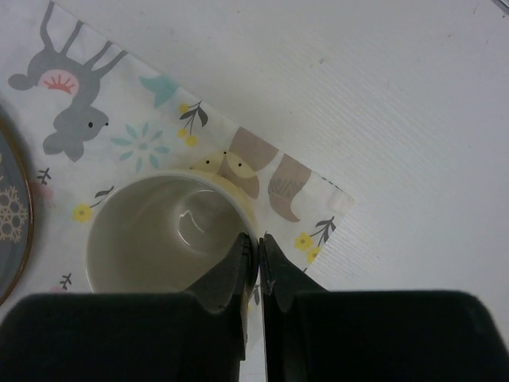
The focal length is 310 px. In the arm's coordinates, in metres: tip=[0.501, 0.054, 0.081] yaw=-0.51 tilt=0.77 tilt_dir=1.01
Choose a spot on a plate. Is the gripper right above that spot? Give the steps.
Plate: pixel (17, 206)
Where the gripper would land: (249, 215)
Offset right in the image ~ -0.165 m
Offset up in the image ~ 0.011 m
Image right, in the arm's axes = (cos(yaw), sin(yaw)) = (cos(-0.51), sin(-0.51)) = (0.873, -0.488)
Image up, in the arm's axes = (-sin(yaw), cos(yaw)) = (0.488, 0.873)
Move = offset right * image right + offset up * image up = -0.165 * (0.873, -0.488) + 0.011 * (0.488, 0.873) = (-0.139, 0.090) m
Goal = tip + move = (0.501, 0.054) + (-0.139, 0.090) = (0.362, 0.144) m
Length of the move = sqrt((-0.139)**2 + 0.090**2) = 0.166 m
Lined up (within 0.02 m)? 0.166 >= 0.02, so no
